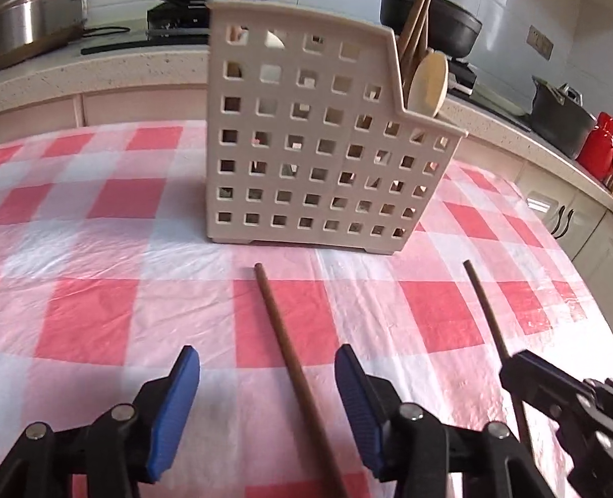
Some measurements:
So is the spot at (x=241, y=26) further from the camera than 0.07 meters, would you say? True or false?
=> True.
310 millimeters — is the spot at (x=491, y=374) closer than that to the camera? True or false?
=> True.
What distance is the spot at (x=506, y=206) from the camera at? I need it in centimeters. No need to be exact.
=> 38 centimeters.
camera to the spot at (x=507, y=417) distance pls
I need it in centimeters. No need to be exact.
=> 15 centimeters.
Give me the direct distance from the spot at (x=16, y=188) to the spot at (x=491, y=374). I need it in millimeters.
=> 426 millimeters.
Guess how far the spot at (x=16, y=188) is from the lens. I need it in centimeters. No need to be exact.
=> 20 centimeters.
